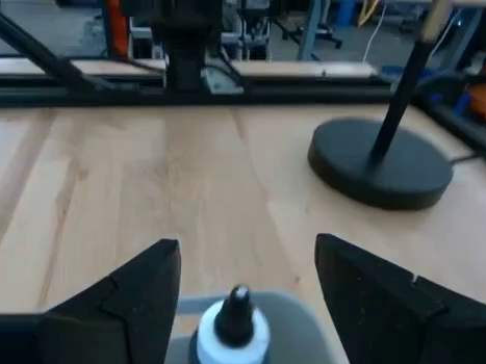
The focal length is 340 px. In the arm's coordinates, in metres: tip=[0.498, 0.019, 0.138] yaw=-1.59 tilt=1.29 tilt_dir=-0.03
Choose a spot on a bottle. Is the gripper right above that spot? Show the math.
Bottle: pixel (230, 341)
Going straight down, the gripper lands: below the picture
Gap right in the picture ≈ -0.005 m
Gap up in the picture ≈ -0.013 m, after correcting for the viewing angle (in raw pixels, the point is above the landing spot)
Picture right, in the arm's axes = (cos(yaw), sin(yaw)) = (cos(-1.59), sin(-1.59)) = (-0.019, -1.000)
Picture up, in the arm's axes = (-sin(yaw), cos(yaw)) = (1.000, -0.019)
Move = gap right × picture right + gap up × picture up = -0.005 × (-0.019, -1.000) + (-0.013) × (1.000, -0.019) = (-0.013, 0.005) m
Target = tip + move = (0.498, 0.019) + (-0.013, 0.005) = (0.485, 0.024) m
Distance to move = √((-0.013)² + 0.005²) = 0.014 m
Lined up (within 0.02 m)? 0.014 < 0.02, so yes
